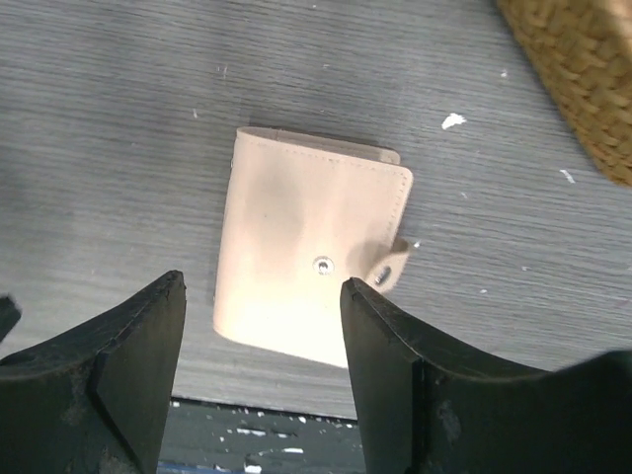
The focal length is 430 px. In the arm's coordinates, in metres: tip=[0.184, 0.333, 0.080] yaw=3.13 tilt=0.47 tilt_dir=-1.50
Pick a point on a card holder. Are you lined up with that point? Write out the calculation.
Card holder: pixel (319, 190)
Going straight down, the gripper lands at: (269, 231)
Offset right in the picture ≈ 0.022 m
Offset up in the picture ≈ 0.020 m
Picture right, in the arm's axes = (cos(yaw), sin(yaw)) = (cos(3.13), sin(3.13)) = (-1.000, 0.012)
Picture up, in the arm's axes = (-sin(yaw), cos(yaw)) = (-0.012, -1.000)
Move = offset right × picture right + offset up × picture up = 0.022 × (-1.000, 0.012) + 0.020 × (-0.012, -1.000) = (-0.022, -0.020) m
New position = tip + move = (0.184, 0.333) + (-0.022, -0.020) = (0.162, 0.313) m
Length of the move = √((-0.022)² + (-0.020)²) = 0.030 m
Lined up (within 0.02 m)? 0.030 ≥ 0.02, so no
